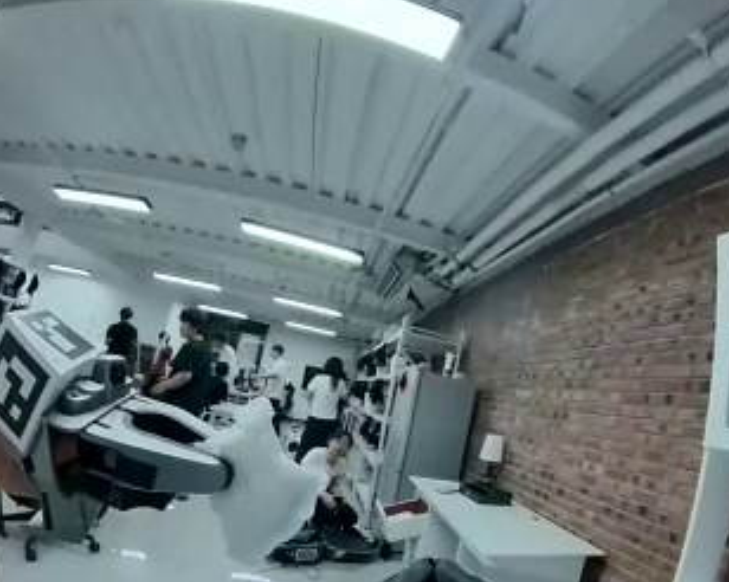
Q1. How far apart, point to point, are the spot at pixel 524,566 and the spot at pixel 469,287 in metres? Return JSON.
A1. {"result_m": 2.98}

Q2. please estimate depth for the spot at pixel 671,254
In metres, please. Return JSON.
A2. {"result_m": 1.31}

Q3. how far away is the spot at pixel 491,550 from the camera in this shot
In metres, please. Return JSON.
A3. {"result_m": 1.04}

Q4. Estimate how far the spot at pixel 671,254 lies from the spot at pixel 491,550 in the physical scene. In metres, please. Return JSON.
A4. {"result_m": 1.55}

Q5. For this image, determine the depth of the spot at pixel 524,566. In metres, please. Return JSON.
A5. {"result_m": 1.00}

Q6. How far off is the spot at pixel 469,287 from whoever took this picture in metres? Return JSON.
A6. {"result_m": 3.72}

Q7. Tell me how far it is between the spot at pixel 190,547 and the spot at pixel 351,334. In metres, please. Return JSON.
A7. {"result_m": 3.43}

